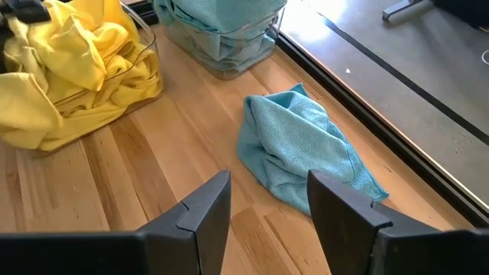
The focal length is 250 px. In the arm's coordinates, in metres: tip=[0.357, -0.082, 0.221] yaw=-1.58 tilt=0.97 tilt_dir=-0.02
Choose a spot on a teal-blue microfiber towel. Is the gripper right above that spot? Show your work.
Teal-blue microfiber towel: at (293, 142)
Going straight down, the gripper lands at: (256, 263)
Error right in the image ~ 0.053 m
Error up in the image ~ 0.147 m
Image right, in the arm's axes = (cos(yaw), sin(yaw)) = (cos(-1.58), sin(-1.58)) = (-0.009, -1.000)
Image up, in the arm's axes = (-sin(yaw), cos(yaw)) = (1.000, -0.009)
Move = error right * image right + error up * image up = 0.053 * (-0.009, -1.000) + 0.147 * (1.000, -0.009) = (0.147, -0.054) m
Target = tip + move = (0.357, -0.082) + (0.147, -0.054) = (0.504, -0.136) m
Length of the move = sqrt(0.147**2 + (-0.054)**2) = 0.157 m
Lined up (within 0.02 m)? 0.157 >= 0.02, so no
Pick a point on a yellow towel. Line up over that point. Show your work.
Yellow towel: at (90, 76)
Going straight down, the gripper lands at: (256, 263)
Error right in the image ~ -0.208 m
Error up in the image ~ 0.191 m
Image right, in the arm's axes = (cos(yaw), sin(yaw)) = (cos(-1.58), sin(-1.58)) = (-0.009, -1.000)
Image up, in the arm's axes = (-sin(yaw), cos(yaw)) = (1.000, -0.009)
Move = error right * image right + error up * image up = -0.208 * (-0.009, -1.000) + 0.191 * (1.000, -0.009) = (0.193, 0.206) m
Target = tip + move = (0.357, -0.082) + (0.193, 0.206) = (0.550, 0.124) m
Length of the move = sqrt(0.193**2 + 0.206**2) = 0.282 m
Lined up before the move (within 0.02 m)? 0.282 >= 0.02, so no
